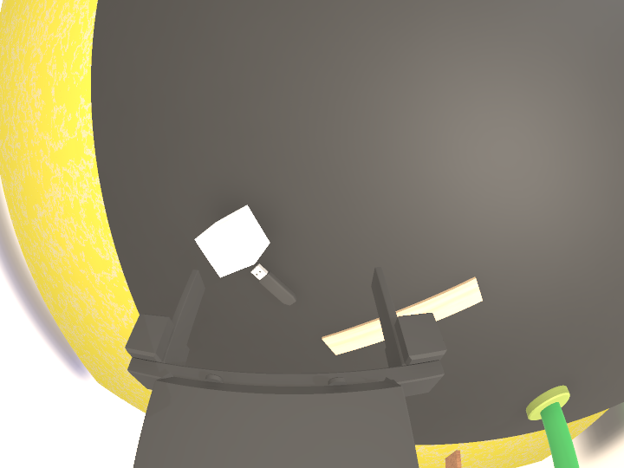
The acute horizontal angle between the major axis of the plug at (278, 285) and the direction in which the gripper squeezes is 45°.
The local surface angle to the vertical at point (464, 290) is 90°.
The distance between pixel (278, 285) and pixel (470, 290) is 18.5 cm.
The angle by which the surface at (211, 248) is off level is 0°.
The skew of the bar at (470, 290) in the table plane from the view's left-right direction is 34°.
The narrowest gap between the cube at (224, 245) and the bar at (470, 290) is 12.2 cm.
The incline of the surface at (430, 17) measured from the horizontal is 0°.
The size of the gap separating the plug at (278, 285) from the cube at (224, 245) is 1.5 cm.
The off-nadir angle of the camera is 28°.
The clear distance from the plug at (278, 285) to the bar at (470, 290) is 5.7 cm.
